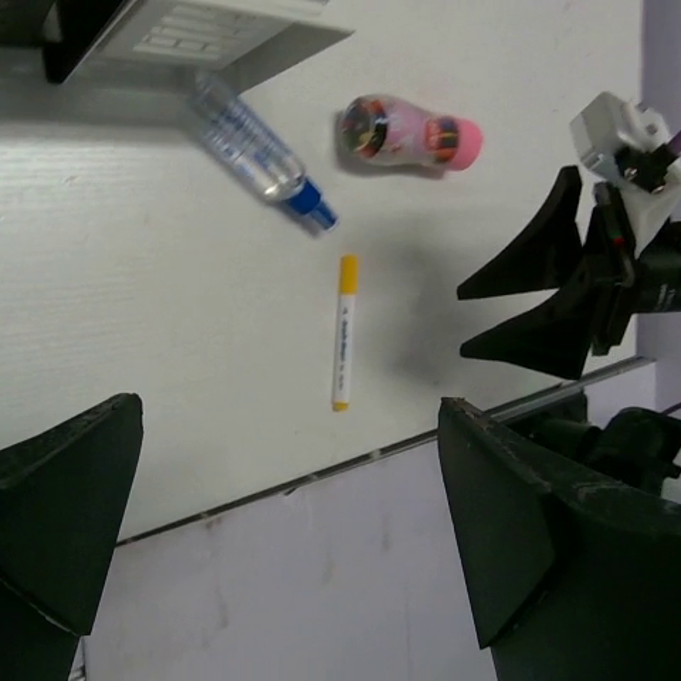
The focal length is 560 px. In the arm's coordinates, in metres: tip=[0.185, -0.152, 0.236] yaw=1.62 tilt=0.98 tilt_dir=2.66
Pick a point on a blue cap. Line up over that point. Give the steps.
Blue cap: pixel (307, 205)
Where the gripper would land: (68, 347)
Gap right in the picture ≈ 0.154 m
Gap up in the picture ≈ 0.095 m
Picture right, in the arm's axes = (cos(yaw), sin(yaw)) = (cos(1.62), sin(1.62)) = (-0.049, 0.999)
Picture up, in the arm's axes = (-sin(yaw), cos(yaw)) = (-0.999, -0.049)
Move = gap right × picture right + gap up × picture up = 0.154 × (-0.049, 0.999) + 0.095 × (-0.999, -0.049) = (-0.102, 0.149) m
Target = tip + move = (0.185, -0.152) + (-0.102, 0.149) = (0.083, -0.003) m
Length of the move = √((-0.102)² + 0.149²) = 0.181 m
Lined up before moving (within 0.02 m)? 0.181 ≥ 0.02, so no
